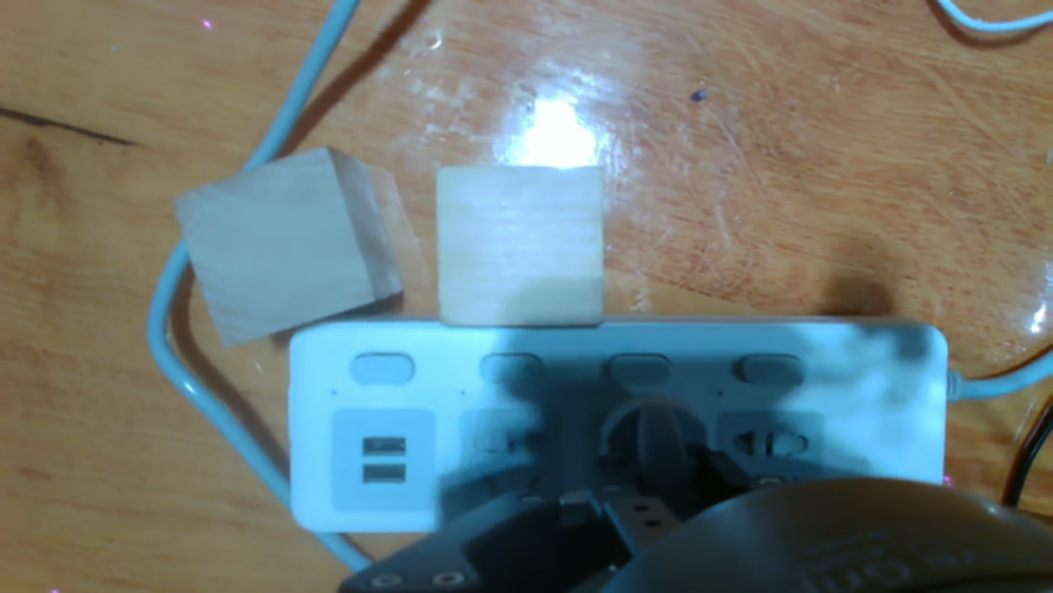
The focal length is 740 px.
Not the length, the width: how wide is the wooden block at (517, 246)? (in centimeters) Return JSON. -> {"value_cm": 4.9}
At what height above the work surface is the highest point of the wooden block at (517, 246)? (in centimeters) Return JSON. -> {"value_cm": 5.1}
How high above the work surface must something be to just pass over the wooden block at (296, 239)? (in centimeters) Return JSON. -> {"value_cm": 5.0}
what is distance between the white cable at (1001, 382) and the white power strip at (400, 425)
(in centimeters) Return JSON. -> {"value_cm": 21.3}
